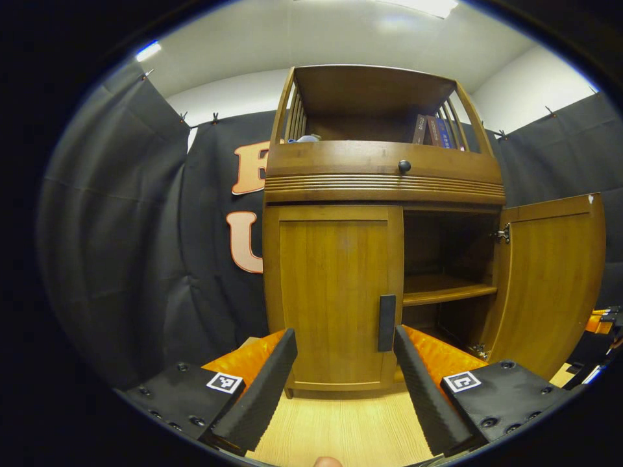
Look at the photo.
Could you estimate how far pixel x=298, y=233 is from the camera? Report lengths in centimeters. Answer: Roughly 40.2 cm.
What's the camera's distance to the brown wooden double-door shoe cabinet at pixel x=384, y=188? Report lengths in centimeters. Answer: Roughly 38.0 cm.
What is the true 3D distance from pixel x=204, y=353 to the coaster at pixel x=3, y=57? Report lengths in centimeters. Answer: I can't spot any coaster.
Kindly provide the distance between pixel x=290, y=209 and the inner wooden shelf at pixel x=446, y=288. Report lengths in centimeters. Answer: Roughly 43.6 cm.
